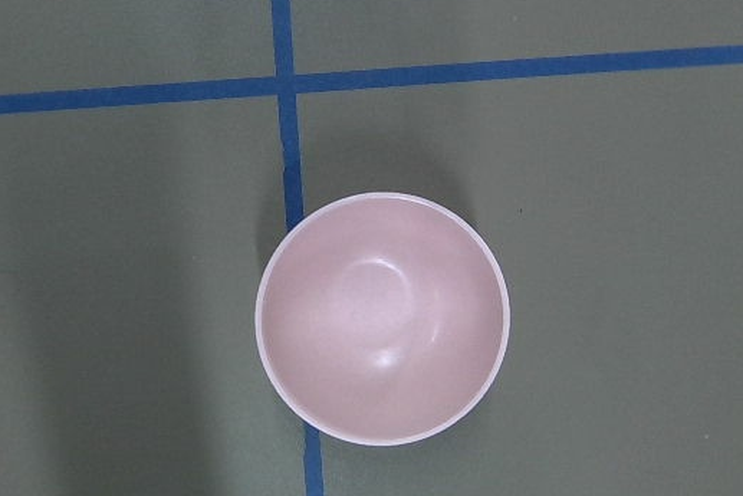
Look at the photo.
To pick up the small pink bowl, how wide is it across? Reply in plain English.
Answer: Maybe 4.8in.
